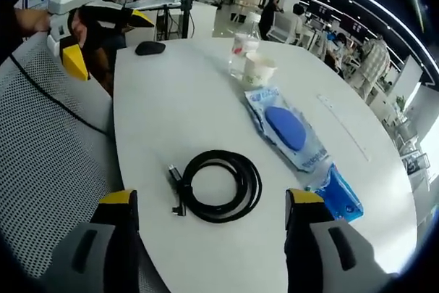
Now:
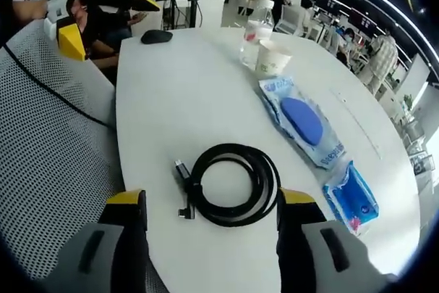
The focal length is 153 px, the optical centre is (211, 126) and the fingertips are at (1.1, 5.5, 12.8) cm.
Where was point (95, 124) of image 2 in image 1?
[94, 132]
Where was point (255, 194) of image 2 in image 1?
[240, 194]
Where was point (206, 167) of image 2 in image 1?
[196, 171]
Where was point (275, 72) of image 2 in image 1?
[260, 83]
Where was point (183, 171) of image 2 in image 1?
[175, 174]
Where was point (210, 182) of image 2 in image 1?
[199, 183]
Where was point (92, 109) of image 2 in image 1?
[91, 118]
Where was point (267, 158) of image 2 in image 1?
[250, 163]
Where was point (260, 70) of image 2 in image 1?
[247, 81]
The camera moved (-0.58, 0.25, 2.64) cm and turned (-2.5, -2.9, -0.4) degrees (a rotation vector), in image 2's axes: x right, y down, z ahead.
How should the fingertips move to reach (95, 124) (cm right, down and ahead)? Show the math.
In image 1: (94, 132)
Lens distortion: too large to triangulate
Estimated depth ≈ 18.2 cm
Right of the camera ≈ -17.4 cm
Down from the camera ≈ -0.3 cm
From the fingertips = (right, down, depth) - fingertips = (-17.4, -0.3, 18.2) - (1.1, 5.5, 12.8) = (-18.5, -5.8, 5.4) cm
Would closing now pinch that exact spot? no
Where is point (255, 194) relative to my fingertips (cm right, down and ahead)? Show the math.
In image 1: (240, 194)
Lens distortion: small
With the camera's turn undone = (240, 194) rotated by (2.5, 2.9, 0.4) degrees = (247, 187)
Disparity in x = 247 - 255 = -8 px, too small to triangulate
Estimated depth ≈ 16.5 cm
Right of the camera ≈ 5.3 cm
Down from the camera ≈ 8.2 cm
From the fingertips = (right, down, depth) - fingertips = (5.3, 8.2, 16.5) - (1.1, 5.5, 12.8) = (4.2, 2.7, 3.7) cm
Would closing now pinch that exact spot? no
